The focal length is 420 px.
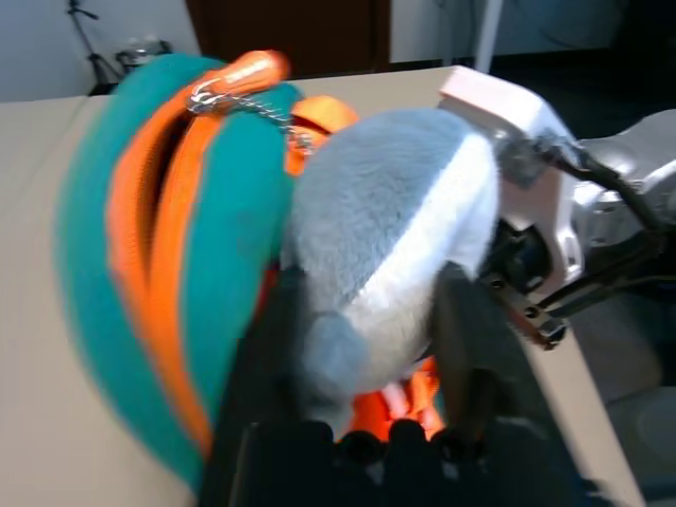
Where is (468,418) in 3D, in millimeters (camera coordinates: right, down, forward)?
(25, 31, 80)

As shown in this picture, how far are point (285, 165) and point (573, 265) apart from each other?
14.9 cm

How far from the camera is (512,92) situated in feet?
0.45

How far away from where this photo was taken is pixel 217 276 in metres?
0.12

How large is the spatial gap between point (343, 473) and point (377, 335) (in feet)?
0.14

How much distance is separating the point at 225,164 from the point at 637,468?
0.49 metres

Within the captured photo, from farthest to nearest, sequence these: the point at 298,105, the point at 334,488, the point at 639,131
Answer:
the point at 639,131 > the point at 298,105 > the point at 334,488

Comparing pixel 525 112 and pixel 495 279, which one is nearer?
pixel 525 112

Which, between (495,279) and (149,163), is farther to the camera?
(495,279)

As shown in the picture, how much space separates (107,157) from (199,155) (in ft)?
0.12

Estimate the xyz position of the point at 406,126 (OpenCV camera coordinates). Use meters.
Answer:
(0.019, -0.036, 0.116)

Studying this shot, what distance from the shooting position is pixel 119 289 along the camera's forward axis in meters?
0.12

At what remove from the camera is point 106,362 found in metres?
0.13

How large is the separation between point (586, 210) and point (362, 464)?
0.631ft

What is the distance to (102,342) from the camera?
130mm

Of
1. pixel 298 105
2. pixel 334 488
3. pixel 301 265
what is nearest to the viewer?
pixel 334 488

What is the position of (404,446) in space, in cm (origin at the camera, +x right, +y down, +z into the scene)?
(1.0, 2.9, 6.4)

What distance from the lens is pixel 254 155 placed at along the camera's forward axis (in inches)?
5.42

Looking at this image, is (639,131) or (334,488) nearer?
(334,488)

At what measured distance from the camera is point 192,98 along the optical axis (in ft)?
0.48

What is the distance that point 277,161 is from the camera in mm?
139

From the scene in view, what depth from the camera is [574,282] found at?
0.20 metres

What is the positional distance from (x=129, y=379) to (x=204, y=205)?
2.43 inches
